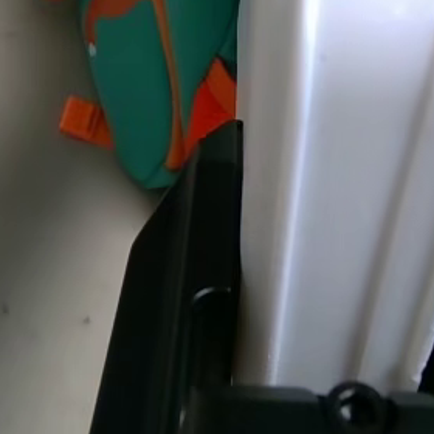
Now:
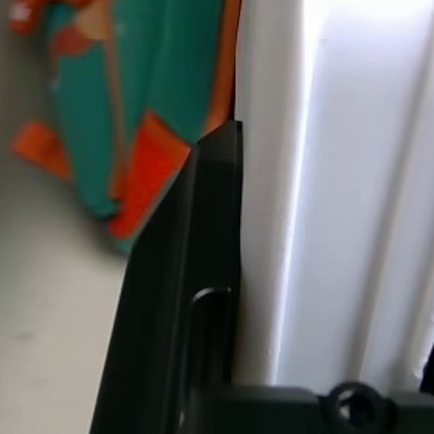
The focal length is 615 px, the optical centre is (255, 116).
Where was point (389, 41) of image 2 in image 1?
moved
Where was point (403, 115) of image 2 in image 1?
moved
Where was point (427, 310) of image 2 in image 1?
moved
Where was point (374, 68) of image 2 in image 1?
moved
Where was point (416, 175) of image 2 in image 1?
moved
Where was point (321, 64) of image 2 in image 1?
moved
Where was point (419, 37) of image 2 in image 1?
moved
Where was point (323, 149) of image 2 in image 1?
moved
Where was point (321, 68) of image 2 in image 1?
moved
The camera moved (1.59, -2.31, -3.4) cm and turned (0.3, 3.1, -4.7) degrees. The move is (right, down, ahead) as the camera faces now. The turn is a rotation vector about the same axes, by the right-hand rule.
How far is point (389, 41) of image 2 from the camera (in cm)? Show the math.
Match in image 1: it moved, so can't triangulate
Depth: about 7.0 cm
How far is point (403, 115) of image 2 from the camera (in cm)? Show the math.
Match in image 1: it moved, so can't triangulate
Depth: about 7.3 cm
